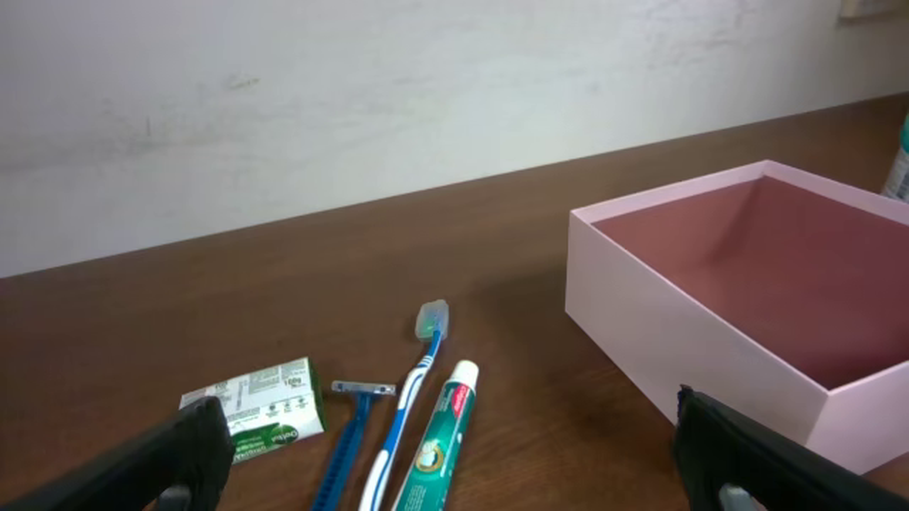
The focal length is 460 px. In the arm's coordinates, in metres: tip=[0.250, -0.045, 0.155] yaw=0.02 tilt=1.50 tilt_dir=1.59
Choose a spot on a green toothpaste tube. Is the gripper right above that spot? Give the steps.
Green toothpaste tube: pixel (423, 490)
Where the gripper would land: below the image
Gap right in the image ≈ -0.029 m
Gap up in the image ≈ 0.083 m
Image right, in the arm's axes = (cos(yaw), sin(yaw)) = (cos(0.02), sin(0.02)) = (1.000, 0.020)
Image up, in the arm's axes = (-sin(yaw), cos(yaw)) = (-0.020, 1.000)
Move = gap right · image right + gap up · image up = -0.029 · (1.000, 0.020) + 0.083 · (-0.020, 1.000) = (-0.031, 0.082) m
Target = tip + move = (0.250, -0.045) + (-0.031, 0.082) = (0.219, 0.037) m
Length of the move = √((-0.031)² + 0.082²) = 0.088 m
Lined up (within 0.02 m)? 0.088 ≥ 0.02, so no
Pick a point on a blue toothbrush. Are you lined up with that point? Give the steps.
Blue toothbrush: pixel (433, 311)
Where the gripper would land: below the image
Gap right in the image ≈ -0.030 m
Gap up in the image ≈ 0.240 m
Image right, in the arm's axes = (cos(yaw), sin(yaw)) = (cos(0.02), sin(0.02)) = (1.000, 0.020)
Image up, in the arm's axes = (-sin(yaw), cos(yaw)) = (-0.020, 1.000)
Move = gap right · image right + gap up · image up = -0.030 · (1.000, 0.020) + 0.240 · (-0.020, 1.000) = (-0.035, 0.239) m
Target = tip + move = (0.250, -0.045) + (-0.035, 0.239) = (0.215, 0.194) m
Length of the move = √((-0.035)² + 0.239²) = 0.242 m
Lined up (within 0.02 m)? 0.242 ≥ 0.02, so no
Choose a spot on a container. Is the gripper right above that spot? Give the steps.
Container: pixel (736, 291)
Where the gripper would land: below the image
Gap right in the image ≈ 0.223 m
Gap up in the image ≈ 0.251 m
Image right, in the arm's axes = (cos(yaw), sin(yaw)) = (cos(0.02), sin(0.02)) = (1.000, 0.020)
Image up, in the arm's axes = (-sin(yaw), cos(yaw)) = (-0.020, 1.000)
Move = gap right · image right + gap up · image up = 0.223 · (1.000, 0.020) + 0.251 · (-0.020, 1.000) = (0.218, 0.255) m
Target = tip + move = (0.250, -0.045) + (0.218, 0.255) = (0.468, 0.210) m
Length of the move = √(0.218² + 0.255²) = 0.335 m
Lined up (within 0.02 m)? 0.335 ≥ 0.02, so no
